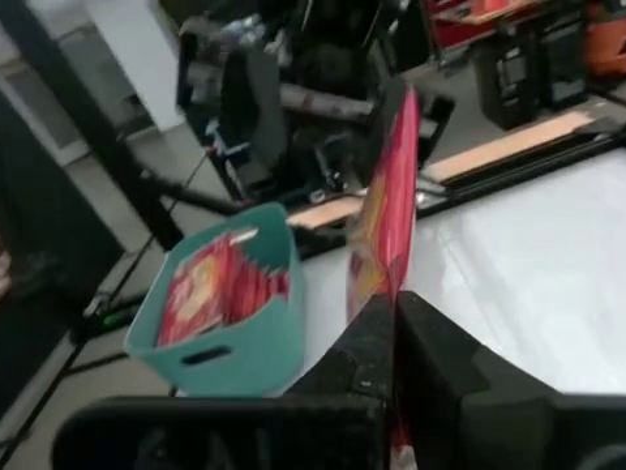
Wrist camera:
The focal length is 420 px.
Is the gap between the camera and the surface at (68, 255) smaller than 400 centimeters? Yes.
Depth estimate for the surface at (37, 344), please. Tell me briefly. The camera is separated from the surface at (37, 344) by 249.2 centimeters.
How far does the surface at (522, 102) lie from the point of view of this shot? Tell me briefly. Measured from the camera, the surface at (522, 102) is 258.3 centimeters away.
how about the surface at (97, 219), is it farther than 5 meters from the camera No.
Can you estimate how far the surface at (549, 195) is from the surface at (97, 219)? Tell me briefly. Between the surface at (97, 219) and the surface at (549, 195), the distance is 315.9 centimeters.
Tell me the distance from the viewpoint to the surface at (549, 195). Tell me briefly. In camera coordinates, the surface at (549, 195) has a depth of 58.8 centimeters.
